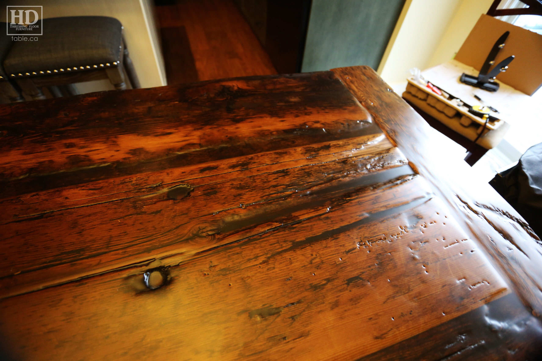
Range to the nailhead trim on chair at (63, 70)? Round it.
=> approx. 41 inches
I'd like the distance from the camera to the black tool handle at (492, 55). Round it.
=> approx. 48 inches
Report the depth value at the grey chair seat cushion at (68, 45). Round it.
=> approx. 41 inches
